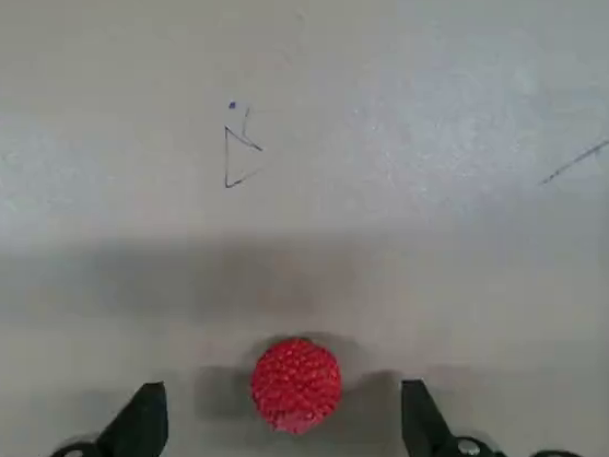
The depth at the spot at (243,170) is 157mm.
The depth at the strawberry located at (296,384) is 140mm.
The estimated depth of the spot at (90,66) from the camera is 158mm.
The distance from the camera to the spot at (332,323) comes out to 158mm.
The spot at (266,105) has a depth from the camera of 155mm.
